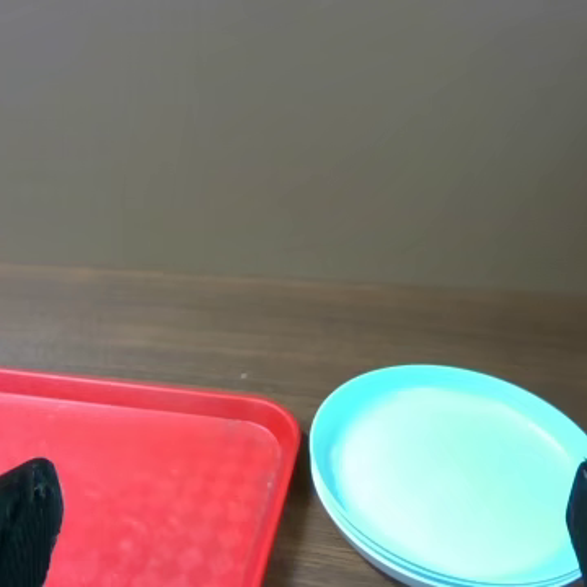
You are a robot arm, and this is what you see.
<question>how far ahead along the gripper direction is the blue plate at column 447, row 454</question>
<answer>Around 8.2 inches</answer>
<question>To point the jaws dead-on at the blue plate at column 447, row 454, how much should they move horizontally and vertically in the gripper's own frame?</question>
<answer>3.5 inches right; 7.0 inches down</answer>
